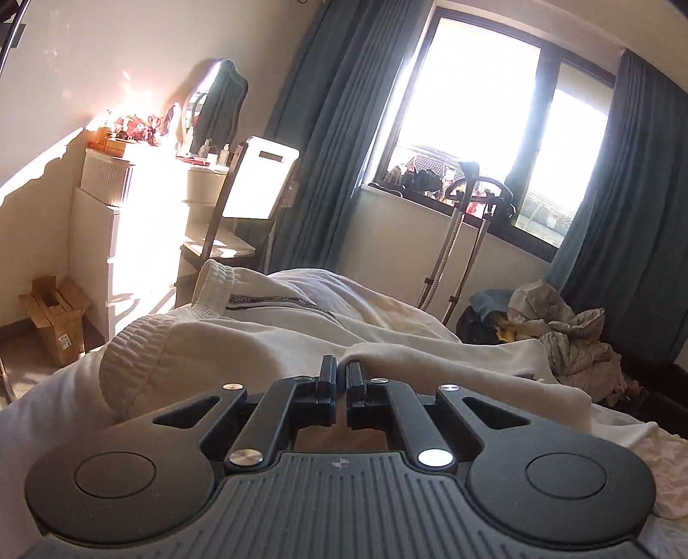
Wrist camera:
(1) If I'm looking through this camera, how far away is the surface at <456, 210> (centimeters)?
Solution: I'd estimate 138.2 cm.
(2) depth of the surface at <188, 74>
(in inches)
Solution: Estimated at 43.9 in.
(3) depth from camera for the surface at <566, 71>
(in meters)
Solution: Close to 1.316 m.
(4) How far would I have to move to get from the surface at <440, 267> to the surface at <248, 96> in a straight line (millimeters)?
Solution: I'd say 1394 mm.
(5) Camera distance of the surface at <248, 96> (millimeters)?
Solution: Roughly 1541 mm.
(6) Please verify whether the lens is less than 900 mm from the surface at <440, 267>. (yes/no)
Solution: No
